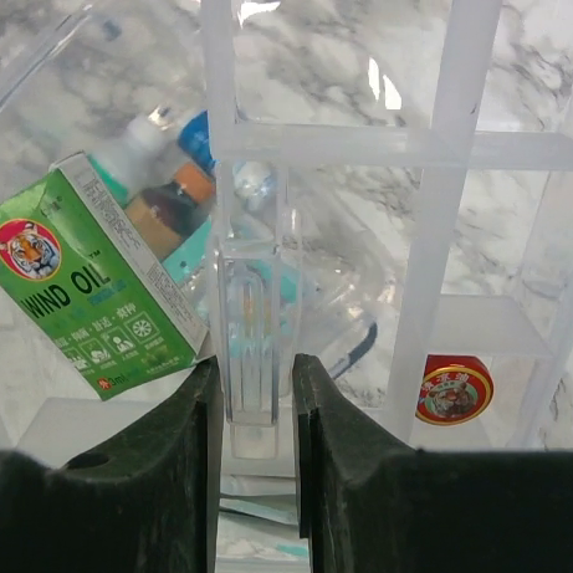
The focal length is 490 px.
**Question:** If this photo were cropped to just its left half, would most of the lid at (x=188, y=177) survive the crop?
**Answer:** Yes.

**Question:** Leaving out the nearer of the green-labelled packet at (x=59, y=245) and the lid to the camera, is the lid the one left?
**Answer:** Yes.

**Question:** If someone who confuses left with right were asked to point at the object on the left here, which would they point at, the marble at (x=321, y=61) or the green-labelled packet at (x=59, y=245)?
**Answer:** The marble.

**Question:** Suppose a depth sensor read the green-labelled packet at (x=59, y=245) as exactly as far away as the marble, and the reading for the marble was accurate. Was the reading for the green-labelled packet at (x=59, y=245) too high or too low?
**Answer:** Too high.

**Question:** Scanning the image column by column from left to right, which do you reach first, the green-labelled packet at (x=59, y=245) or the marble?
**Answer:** The green-labelled packet.

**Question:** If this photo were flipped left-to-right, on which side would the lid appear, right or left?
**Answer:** Right.

